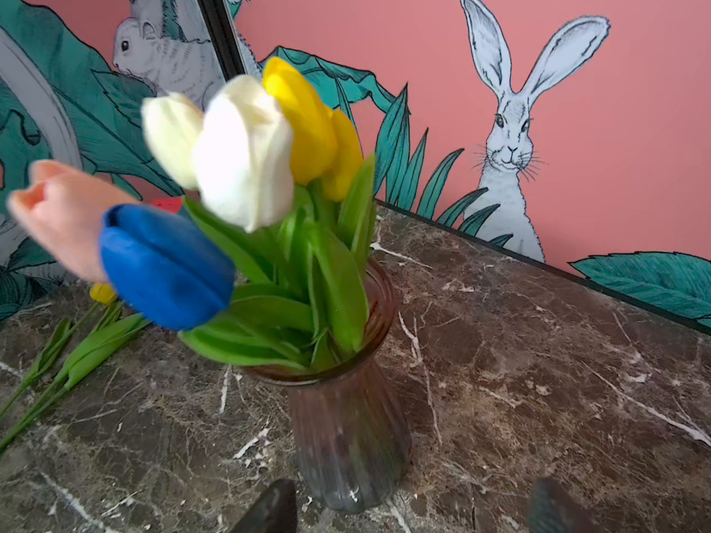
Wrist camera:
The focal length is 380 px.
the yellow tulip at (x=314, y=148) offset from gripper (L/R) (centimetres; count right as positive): -4.1
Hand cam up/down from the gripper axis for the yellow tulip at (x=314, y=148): up
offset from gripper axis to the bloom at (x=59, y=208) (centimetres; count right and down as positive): -11.6, -5.1
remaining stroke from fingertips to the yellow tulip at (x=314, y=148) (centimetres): 10.2
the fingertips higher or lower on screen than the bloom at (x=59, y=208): lower
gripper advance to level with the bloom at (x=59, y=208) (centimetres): 5.7
